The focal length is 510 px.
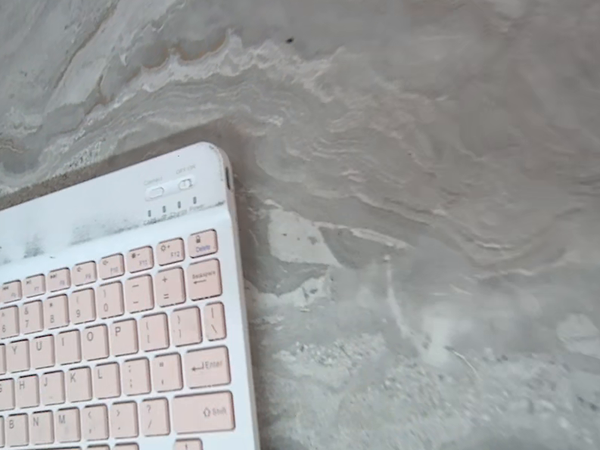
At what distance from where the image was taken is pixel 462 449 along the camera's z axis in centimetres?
17.9

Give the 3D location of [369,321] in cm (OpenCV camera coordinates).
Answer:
(2.7, 3.7, 20.2)

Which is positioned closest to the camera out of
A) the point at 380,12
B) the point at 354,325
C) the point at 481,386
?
the point at 481,386

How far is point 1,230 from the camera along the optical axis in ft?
0.901

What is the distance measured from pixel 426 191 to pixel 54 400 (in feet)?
0.651

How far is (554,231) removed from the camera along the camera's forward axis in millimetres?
184

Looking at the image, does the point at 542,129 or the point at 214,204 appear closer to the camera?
the point at 542,129

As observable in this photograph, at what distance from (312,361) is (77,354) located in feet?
0.388

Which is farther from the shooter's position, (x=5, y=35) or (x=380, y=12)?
(x=5, y=35)

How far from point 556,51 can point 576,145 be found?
34mm

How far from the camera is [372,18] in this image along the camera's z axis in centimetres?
22.9

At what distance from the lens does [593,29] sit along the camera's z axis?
19.4cm

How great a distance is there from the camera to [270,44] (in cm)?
24.6

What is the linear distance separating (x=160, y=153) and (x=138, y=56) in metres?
0.053

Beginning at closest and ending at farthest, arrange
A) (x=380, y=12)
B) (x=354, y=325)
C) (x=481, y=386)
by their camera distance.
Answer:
(x=481, y=386), (x=354, y=325), (x=380, y=12)

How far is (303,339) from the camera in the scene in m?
0.211

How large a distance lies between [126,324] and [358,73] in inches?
5.78

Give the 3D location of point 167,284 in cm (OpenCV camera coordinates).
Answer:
(-6.0, 2.6, 22.6)

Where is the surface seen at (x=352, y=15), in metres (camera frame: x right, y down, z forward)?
(0.022, -0.082, 0.232)

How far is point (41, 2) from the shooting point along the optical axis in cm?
31.5

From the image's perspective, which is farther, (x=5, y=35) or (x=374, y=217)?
(x=5, y=35)

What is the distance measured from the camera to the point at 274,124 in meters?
0.237

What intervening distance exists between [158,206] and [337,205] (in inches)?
3.20
